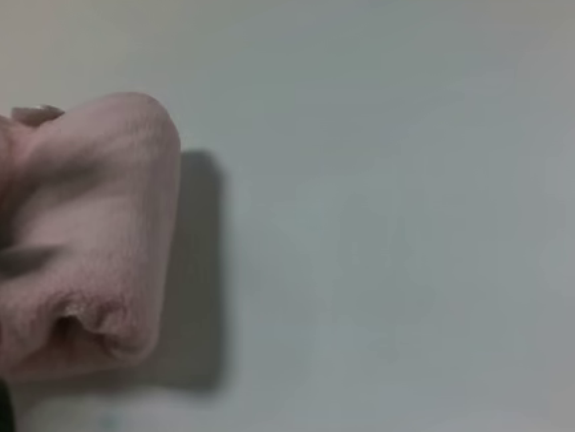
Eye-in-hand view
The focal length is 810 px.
Comparing the spot at pixel (365,140) and the spot at pixel (145,142), the more distant object is the spot at pixel (365,140).
Comparing the spot at pixel (193,335) and the spot at pixel (379,65), the more distant object is the spot at pixel (379,65).
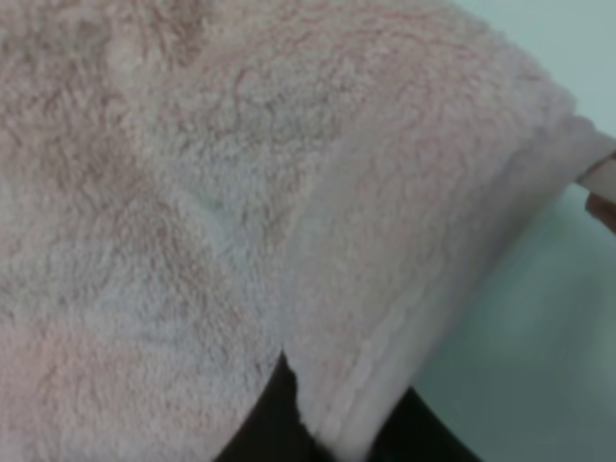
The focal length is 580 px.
Comparing the spot at pixel (558,444) and the spot at pixel (512,331), the more distant object is the spot at pixel (512,331).
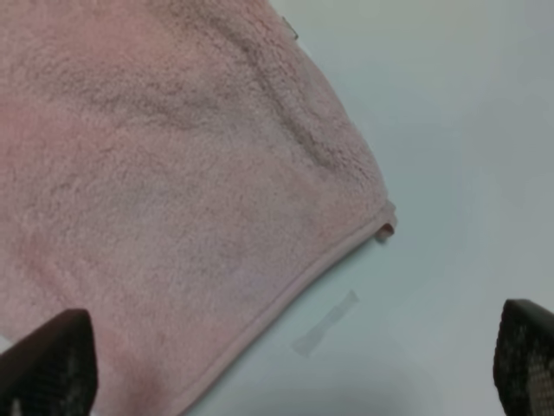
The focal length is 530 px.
Comparing the spot at pixel (360,312) and the spot at pixel (93,388), the more distant object is the spot at pixel (360,312).
